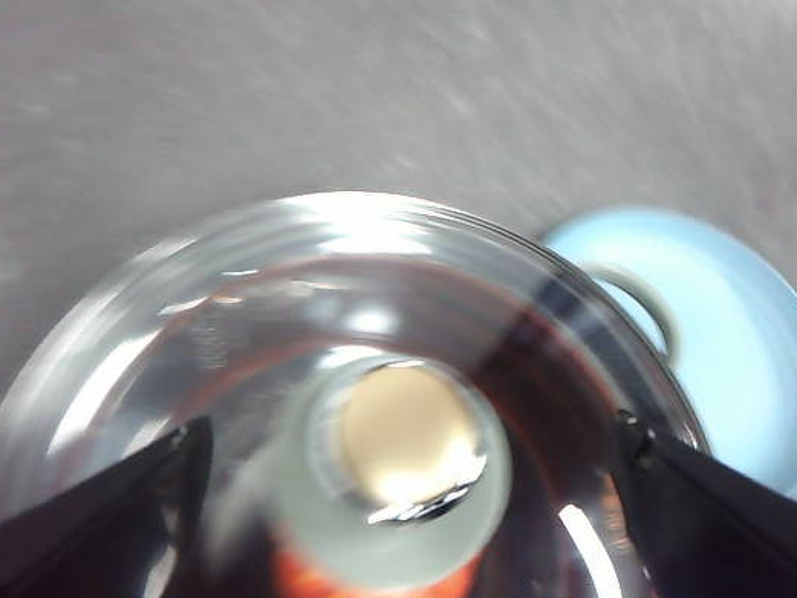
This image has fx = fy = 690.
In the plane normal to the approach direction, the tool must move to align with the lid at (450,533) by 0.011 m right and 0.058 m down.
Taken left-right from the claw, the blue plate at (739,337) is located 0.211 m right.
The axial distance from the jaws to the lid at (450,533) is 0.043 m.
The blue plate at (739,337) lies ahead of the gripper tips, along the gripper axis, by 0.298 m.
